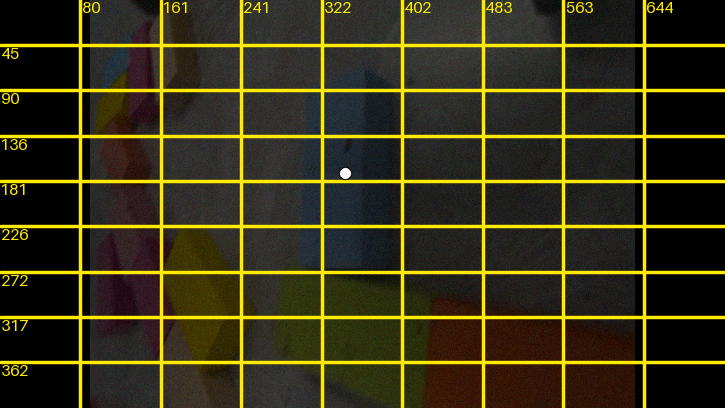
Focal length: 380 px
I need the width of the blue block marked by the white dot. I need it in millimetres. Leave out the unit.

30

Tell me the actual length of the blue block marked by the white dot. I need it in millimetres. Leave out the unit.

59

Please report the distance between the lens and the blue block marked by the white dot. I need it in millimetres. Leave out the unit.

119

